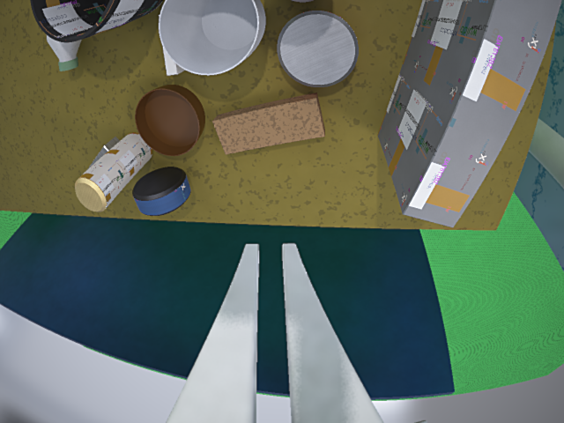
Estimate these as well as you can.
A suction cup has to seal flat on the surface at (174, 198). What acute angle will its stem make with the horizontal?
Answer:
34 degrees
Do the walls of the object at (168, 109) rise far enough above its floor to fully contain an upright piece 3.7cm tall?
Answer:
No
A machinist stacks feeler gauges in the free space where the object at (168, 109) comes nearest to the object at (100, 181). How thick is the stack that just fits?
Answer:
1.2cm
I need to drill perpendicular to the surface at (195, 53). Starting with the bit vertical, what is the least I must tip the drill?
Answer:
81 degrees
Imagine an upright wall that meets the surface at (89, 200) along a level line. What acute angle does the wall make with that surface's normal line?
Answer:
0 degrees
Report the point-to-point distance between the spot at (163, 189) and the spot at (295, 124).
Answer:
19.4cm
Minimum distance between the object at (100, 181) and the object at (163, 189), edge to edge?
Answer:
1.2cm
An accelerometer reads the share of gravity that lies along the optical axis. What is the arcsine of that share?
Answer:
50 degrees
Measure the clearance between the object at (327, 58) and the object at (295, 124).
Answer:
1.5cm
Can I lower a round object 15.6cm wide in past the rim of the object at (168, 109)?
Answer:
No
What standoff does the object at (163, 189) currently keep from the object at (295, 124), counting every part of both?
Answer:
7.1cm
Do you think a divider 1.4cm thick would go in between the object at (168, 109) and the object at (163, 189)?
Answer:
Yes
